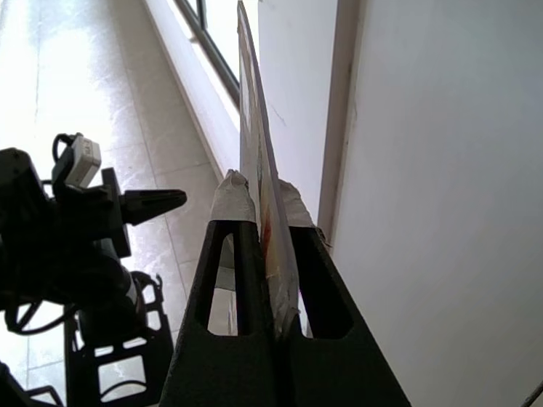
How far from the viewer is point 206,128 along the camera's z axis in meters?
2.318

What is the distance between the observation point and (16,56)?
3.325m

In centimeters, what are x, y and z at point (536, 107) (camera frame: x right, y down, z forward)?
(25.2, -9.2, 47.7)

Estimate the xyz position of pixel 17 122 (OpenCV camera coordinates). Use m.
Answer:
(-1.584, -0.507, 2.745)

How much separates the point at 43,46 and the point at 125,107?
1.220 meters

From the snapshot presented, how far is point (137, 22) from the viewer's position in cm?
347.6

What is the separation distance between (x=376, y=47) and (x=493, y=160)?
25.3 cm

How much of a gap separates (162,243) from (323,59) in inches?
55.78

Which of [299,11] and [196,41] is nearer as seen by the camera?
[299,11]

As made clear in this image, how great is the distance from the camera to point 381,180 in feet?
2.569

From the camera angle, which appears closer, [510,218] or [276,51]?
[510,218]

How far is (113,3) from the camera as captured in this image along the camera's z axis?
376.1cm

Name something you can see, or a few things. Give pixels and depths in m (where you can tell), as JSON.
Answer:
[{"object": "tiled corridor", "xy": [61, 54], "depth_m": 3.255}, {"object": "inspection card", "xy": [257, 127]}]

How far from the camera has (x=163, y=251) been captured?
1994 mm

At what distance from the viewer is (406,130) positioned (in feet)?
2.247

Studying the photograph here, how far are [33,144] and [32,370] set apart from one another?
4.716 feet

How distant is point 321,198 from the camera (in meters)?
0.968

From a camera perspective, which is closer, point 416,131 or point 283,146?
point 416,131
